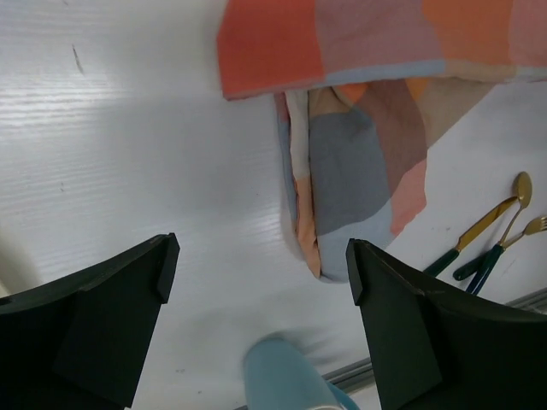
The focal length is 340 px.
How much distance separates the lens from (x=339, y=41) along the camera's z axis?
249mm

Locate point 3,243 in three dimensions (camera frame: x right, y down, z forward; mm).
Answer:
(-197, 26, 243)

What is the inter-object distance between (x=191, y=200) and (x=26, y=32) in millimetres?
152

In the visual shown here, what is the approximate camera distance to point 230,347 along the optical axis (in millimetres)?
353

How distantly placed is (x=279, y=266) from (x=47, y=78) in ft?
0.796

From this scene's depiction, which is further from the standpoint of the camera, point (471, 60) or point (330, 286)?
point (330, 286)

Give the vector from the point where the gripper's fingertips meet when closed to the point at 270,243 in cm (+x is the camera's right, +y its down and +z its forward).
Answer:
(0.3, 1.7, 17.4)

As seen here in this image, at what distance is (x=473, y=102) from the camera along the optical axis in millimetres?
350

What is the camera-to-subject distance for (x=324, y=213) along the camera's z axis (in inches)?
12.00

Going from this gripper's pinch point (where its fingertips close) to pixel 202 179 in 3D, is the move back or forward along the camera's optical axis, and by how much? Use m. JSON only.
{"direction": "forward", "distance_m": 0.128}

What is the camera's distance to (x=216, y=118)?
26.3 cm

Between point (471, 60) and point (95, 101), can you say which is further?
point (471, 60)

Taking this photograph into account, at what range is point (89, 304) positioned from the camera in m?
0.086

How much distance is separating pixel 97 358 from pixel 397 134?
0.935 ft

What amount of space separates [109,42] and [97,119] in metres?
0.052

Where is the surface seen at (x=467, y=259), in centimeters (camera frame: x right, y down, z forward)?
(26.4, 7.0, 45.3)

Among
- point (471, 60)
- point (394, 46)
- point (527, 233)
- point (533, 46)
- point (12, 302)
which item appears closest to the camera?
point (12, 302)

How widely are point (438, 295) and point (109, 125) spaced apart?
23.6cm

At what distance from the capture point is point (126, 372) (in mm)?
107

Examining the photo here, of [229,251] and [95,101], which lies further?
[229,251]

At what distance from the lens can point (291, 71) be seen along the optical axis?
247 mm

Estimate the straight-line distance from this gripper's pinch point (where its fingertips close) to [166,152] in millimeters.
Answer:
147

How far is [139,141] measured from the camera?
24.9 cm

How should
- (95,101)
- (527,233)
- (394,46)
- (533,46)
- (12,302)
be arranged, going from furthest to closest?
(527,233), (533,46), (394,46), (95,101), (12,302)

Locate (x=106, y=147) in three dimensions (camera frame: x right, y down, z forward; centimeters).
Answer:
(-12.2, -4.4, 24.3)

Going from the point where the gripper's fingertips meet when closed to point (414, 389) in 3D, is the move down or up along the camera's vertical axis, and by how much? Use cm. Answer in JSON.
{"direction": "down", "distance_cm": 2.9}

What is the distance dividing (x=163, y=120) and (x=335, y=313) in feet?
0.928
